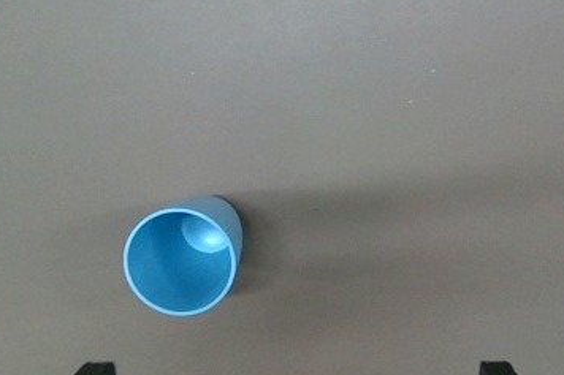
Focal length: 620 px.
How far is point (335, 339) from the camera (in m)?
0.558
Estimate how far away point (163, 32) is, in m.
0.520
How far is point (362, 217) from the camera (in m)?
0.544
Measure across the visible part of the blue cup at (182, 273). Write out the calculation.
Physical size ≈ 8.4 cm
Endpoints: (182, 201), (182, 315)
Apparent size = 315 − 201 = 114 px
